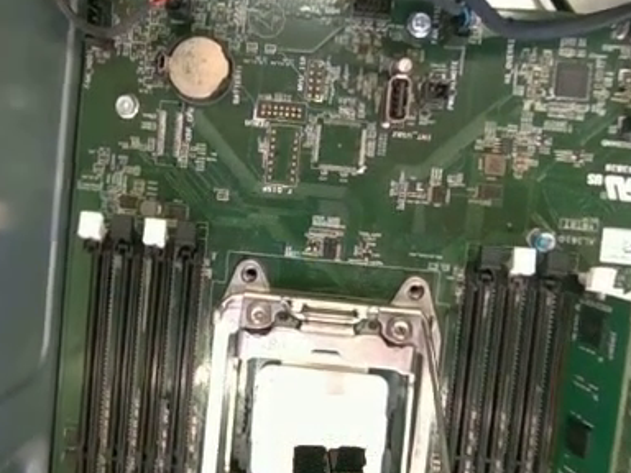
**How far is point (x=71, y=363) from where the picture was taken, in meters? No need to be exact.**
0.22 meters

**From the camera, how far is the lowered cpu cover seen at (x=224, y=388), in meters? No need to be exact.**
0.22 meters

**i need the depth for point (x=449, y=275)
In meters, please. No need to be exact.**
0.22 meters

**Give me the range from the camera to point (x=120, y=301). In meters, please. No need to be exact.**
0.22 meters

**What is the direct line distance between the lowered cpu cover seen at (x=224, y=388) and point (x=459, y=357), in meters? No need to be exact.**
0.08 meters

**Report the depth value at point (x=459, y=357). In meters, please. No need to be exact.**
0.22 meters

